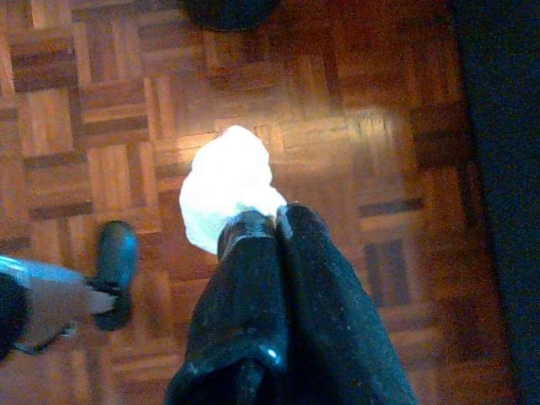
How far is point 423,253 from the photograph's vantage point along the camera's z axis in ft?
2.21

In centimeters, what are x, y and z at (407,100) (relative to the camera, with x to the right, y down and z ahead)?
(28.0, -19.5, 67.8)

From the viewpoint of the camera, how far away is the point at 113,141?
0.67 meters

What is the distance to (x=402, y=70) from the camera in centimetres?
67.9

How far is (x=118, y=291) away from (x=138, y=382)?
209mm

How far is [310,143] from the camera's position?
2.234ft

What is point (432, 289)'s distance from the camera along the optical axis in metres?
0.67

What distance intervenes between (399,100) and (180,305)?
0.60m

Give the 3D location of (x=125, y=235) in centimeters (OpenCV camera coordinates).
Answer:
(-26.9, 7.1, 64.1)

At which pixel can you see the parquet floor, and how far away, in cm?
(102, 110), 67.4 cm

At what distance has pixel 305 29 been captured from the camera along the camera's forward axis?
2.222 ft

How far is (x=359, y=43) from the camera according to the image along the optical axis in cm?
68.2

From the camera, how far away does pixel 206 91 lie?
677 millimetres

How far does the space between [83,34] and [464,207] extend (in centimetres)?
84.0

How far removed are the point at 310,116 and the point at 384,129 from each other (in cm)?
15.1
